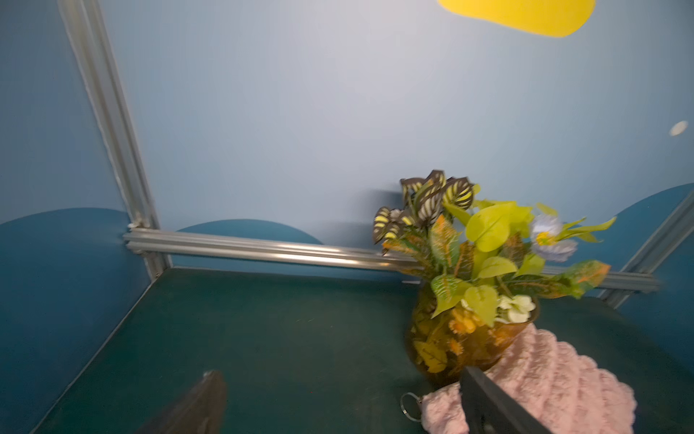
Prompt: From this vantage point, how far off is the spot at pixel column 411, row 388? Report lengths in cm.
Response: roughly 39cm

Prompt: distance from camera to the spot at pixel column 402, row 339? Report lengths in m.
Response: roughly 0.46m

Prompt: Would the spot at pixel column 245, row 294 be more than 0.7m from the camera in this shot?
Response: no

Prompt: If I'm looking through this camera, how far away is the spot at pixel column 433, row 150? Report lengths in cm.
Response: roughly 46cm

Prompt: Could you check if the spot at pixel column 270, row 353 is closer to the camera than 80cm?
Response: yes

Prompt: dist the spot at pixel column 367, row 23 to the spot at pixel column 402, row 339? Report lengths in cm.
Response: roughly 50cm

